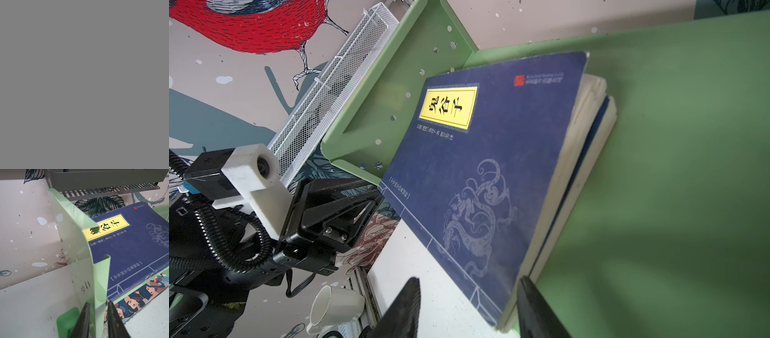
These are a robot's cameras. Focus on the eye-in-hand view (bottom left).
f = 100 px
Tell me the gap between the fingertips and the cartoon-cover book located at (152, 290). (in m)
Answer: I estimate 0.215 m.
